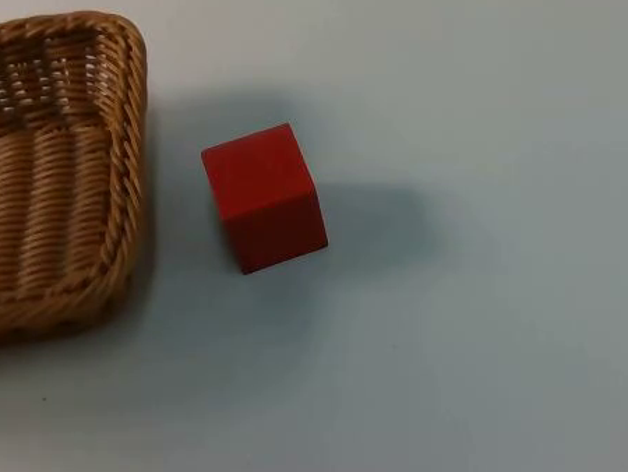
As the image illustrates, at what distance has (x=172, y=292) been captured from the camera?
0.458m

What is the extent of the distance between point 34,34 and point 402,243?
0.801ft

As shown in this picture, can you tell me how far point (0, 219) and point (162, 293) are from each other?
0.106 meters

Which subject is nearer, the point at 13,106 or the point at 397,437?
the point at 397,437

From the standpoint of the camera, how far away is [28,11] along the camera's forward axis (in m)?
0.612

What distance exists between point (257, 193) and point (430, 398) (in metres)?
0.131

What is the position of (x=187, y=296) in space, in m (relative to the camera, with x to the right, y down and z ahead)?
(-0.067, 0.032, 0.454)

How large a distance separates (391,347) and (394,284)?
1.46 inches

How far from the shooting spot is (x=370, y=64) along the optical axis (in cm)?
53.4

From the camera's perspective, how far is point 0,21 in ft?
2.007

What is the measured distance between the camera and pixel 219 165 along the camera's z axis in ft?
1.440

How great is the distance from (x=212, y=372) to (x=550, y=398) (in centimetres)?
16.5

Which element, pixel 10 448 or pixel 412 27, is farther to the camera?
pixel 412 27

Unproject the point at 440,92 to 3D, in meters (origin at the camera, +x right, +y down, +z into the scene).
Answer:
(0.075, -0.085, 0.511)

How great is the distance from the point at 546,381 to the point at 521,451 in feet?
0.123

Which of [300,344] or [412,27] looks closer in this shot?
[300,344]

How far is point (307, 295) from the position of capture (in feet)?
1.448

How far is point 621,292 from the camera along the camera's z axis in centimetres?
41.3

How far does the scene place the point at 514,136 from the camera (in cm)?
48.3

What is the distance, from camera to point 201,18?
58.1cm

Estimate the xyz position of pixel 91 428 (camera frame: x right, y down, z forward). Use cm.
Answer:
(-10.8, 9.4, 41.7)
